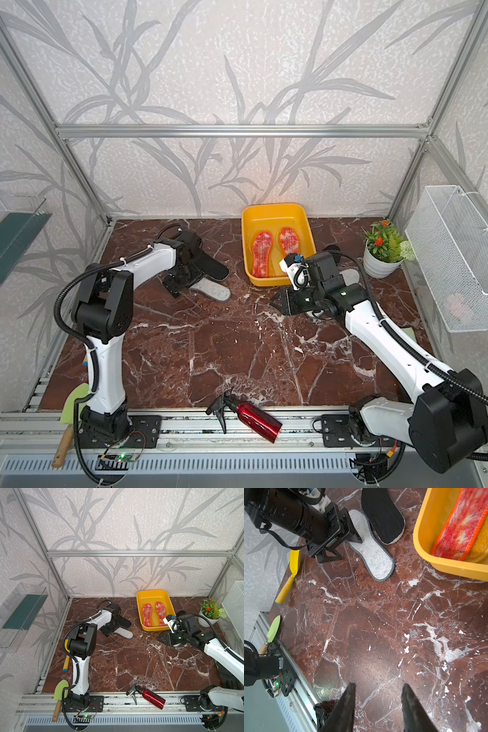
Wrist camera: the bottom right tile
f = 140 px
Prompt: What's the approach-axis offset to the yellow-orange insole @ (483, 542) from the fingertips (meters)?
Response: 0.167 meters

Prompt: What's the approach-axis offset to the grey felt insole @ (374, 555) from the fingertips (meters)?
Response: 0.287 meters

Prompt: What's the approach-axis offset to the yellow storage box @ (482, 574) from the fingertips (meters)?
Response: 0.108 meters

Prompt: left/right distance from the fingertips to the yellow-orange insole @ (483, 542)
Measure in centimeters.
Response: 16.1 centimeters right

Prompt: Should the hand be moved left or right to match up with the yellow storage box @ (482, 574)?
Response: right

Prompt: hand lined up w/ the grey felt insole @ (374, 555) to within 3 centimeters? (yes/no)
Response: no

